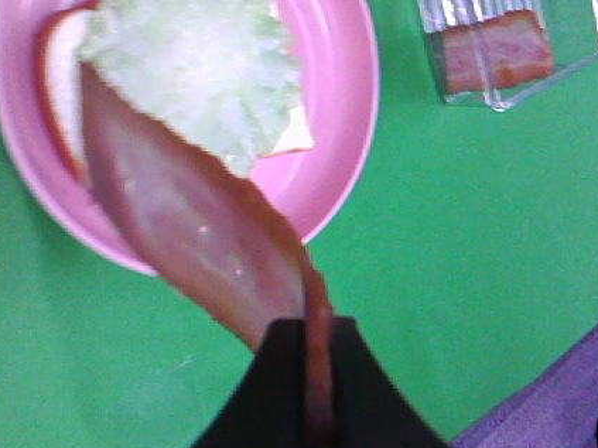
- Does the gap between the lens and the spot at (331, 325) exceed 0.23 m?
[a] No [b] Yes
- a
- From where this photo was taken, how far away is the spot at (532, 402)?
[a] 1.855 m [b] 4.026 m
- a
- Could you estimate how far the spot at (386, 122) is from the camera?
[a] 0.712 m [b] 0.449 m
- b
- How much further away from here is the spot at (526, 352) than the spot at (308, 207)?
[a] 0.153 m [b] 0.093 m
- a
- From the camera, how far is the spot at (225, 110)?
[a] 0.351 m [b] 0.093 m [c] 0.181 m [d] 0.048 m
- a
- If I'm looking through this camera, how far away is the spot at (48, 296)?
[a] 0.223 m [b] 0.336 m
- b
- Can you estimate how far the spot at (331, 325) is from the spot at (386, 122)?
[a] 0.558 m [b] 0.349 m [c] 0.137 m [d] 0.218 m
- b
